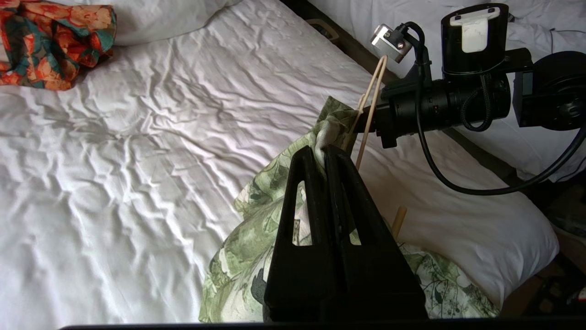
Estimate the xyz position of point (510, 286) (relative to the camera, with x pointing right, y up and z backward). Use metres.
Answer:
(0.400, -0.209, -0.536)

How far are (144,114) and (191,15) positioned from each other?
402 mm

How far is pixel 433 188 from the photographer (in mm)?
626

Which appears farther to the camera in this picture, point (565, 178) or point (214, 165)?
point (565, 178)

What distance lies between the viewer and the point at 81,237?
496mm

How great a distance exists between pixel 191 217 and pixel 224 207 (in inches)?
2.38

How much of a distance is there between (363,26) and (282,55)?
0.749 metres

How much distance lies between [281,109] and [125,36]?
49.3 cm

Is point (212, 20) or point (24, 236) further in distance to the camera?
point (212, 20)

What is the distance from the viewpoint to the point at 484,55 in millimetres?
280

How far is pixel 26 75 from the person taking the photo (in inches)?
26.79

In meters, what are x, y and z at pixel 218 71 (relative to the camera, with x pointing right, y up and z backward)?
(-0.201, 0.274, -0.808)

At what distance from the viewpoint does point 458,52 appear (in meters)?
0.287

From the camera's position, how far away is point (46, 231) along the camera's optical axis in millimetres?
492

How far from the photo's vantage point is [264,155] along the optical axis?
64.4 cm

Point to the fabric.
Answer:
[238, 248]

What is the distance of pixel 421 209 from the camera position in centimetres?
59.4

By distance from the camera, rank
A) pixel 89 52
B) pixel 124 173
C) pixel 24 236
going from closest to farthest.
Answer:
pixel 24 236, pixel 124 173, pixel 89 52
